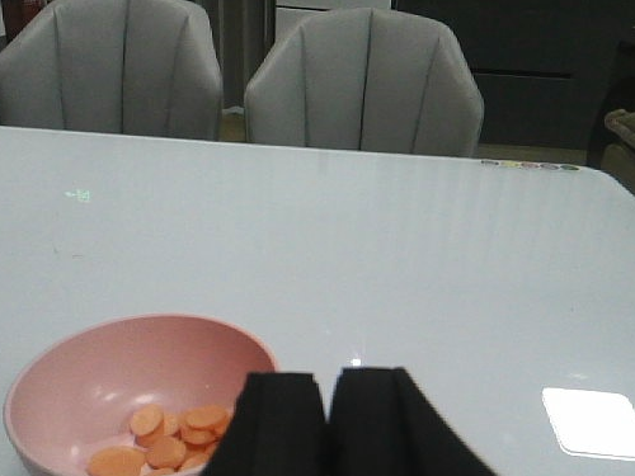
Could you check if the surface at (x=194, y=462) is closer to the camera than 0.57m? Yes
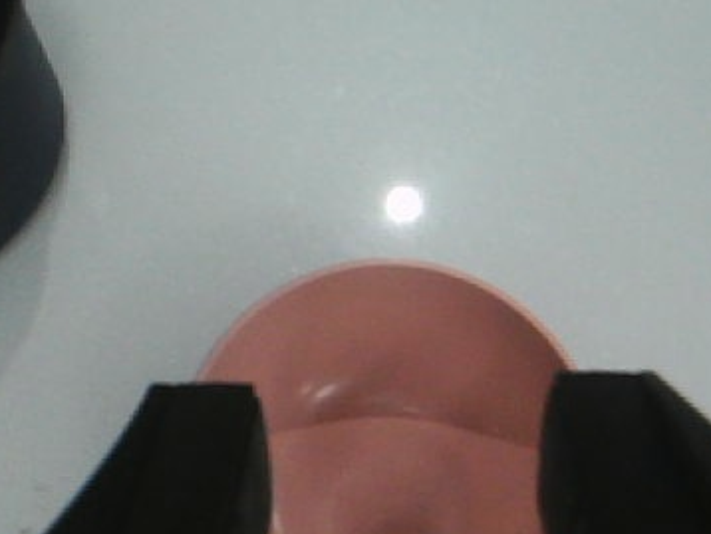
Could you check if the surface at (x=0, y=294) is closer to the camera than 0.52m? Yes
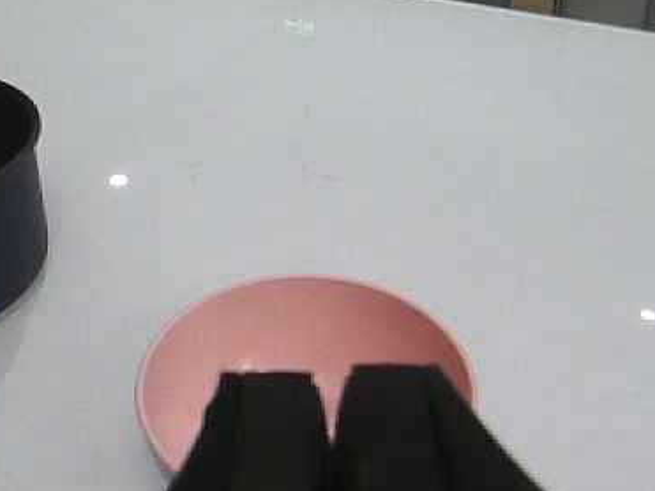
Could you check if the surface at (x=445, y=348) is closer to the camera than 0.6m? Yes
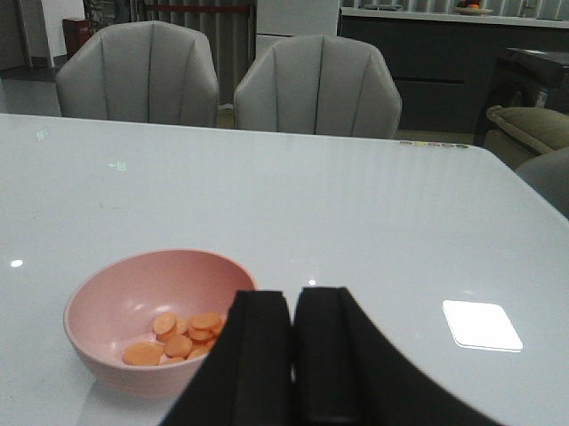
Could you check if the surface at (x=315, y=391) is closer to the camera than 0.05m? No
